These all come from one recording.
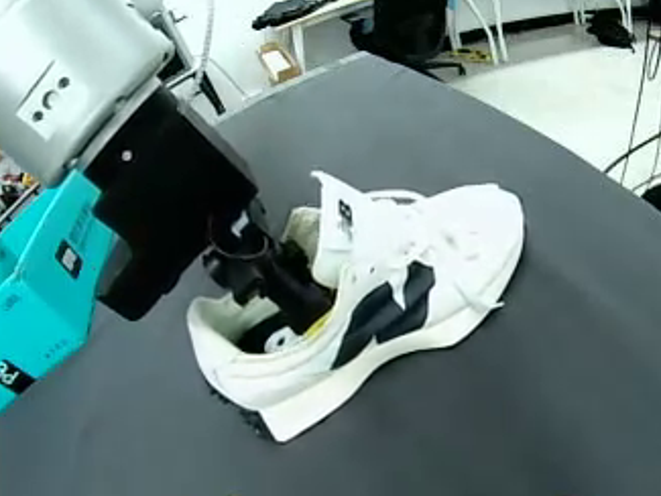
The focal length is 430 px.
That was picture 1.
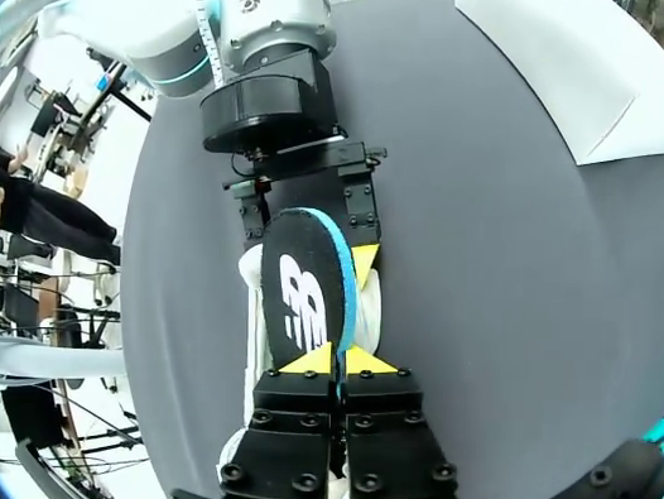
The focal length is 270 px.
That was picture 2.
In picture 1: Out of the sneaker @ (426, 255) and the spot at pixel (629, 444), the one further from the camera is the sneaker @ (426, 255).
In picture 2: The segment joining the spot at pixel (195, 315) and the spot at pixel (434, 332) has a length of 263 mm.
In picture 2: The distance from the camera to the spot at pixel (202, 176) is 330 mm.
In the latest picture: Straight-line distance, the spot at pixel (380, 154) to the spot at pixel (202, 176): 267 mm.
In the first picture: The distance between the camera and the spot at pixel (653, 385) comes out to 225 mm.
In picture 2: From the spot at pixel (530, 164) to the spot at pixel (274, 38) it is 266 mm.
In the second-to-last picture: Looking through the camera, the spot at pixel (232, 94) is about 3155 mm away.
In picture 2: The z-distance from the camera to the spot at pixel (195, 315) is 282 mm.
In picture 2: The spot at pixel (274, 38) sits 141 mm from the camera.
